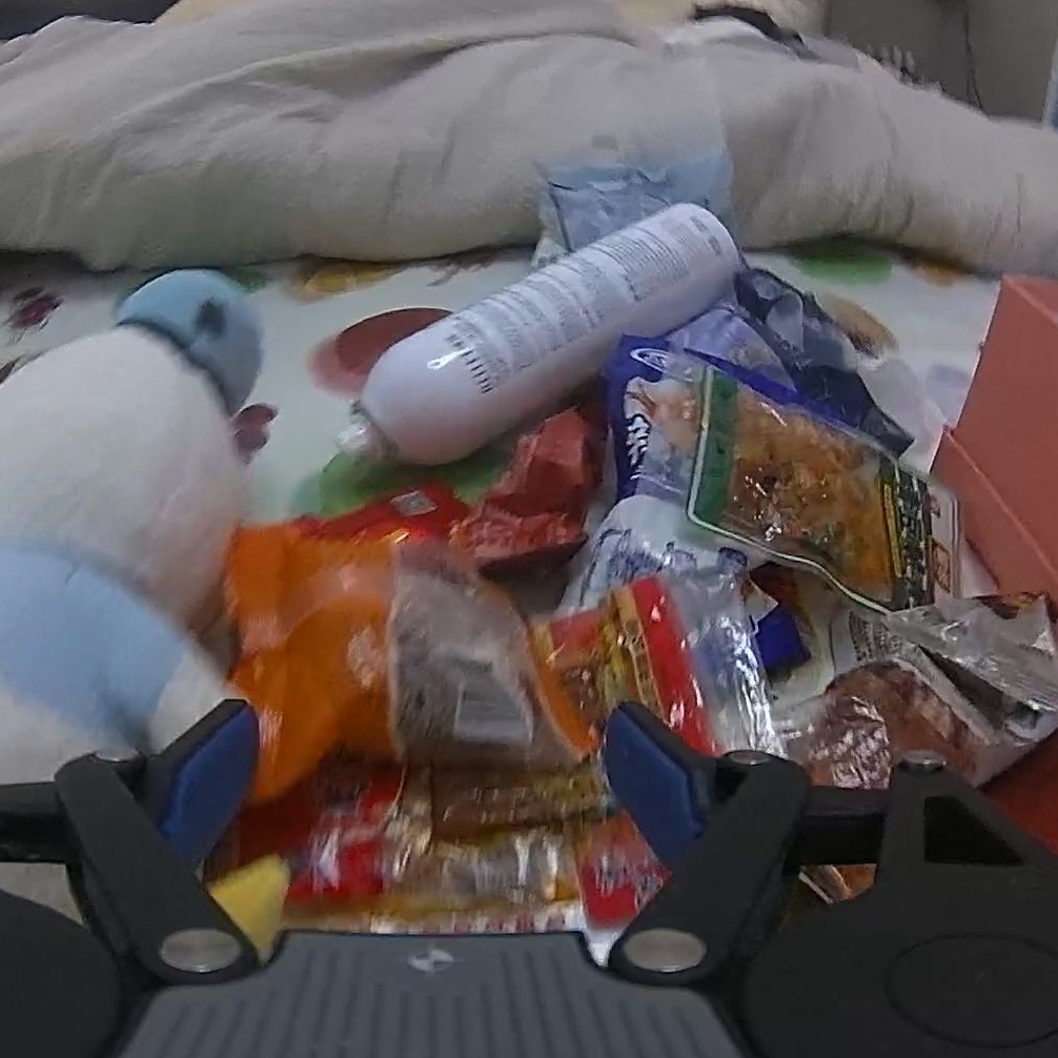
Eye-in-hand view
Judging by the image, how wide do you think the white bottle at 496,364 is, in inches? 2 inches, roughly.
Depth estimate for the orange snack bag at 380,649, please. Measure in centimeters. It's 22 centimeters away.
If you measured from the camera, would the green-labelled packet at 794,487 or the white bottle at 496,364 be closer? The green-labelled packet is closer to the camera.
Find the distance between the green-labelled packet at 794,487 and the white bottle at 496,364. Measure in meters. Looks like 0.14 meters.
